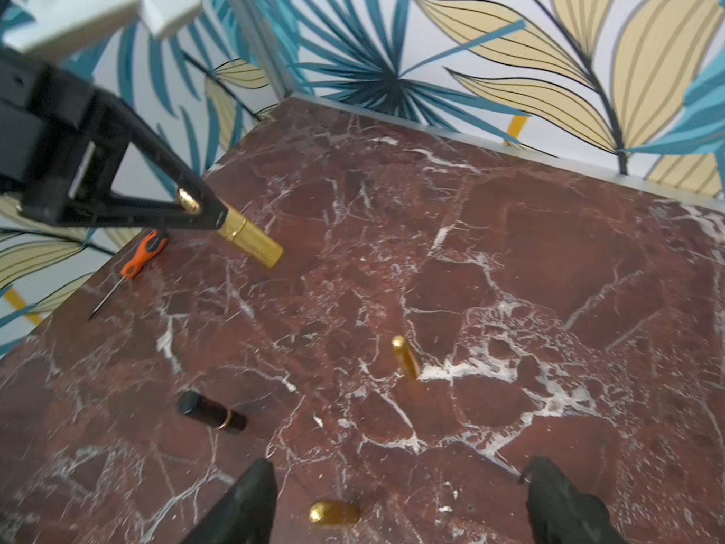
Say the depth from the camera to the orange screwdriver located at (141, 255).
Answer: 578 millimetres
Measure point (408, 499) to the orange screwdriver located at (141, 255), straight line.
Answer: 505 millimetres
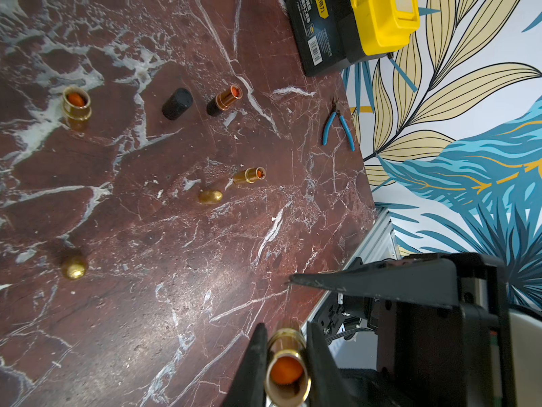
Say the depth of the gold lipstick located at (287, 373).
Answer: 81 millimetres
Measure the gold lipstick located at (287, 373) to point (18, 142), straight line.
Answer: 282 millimetres
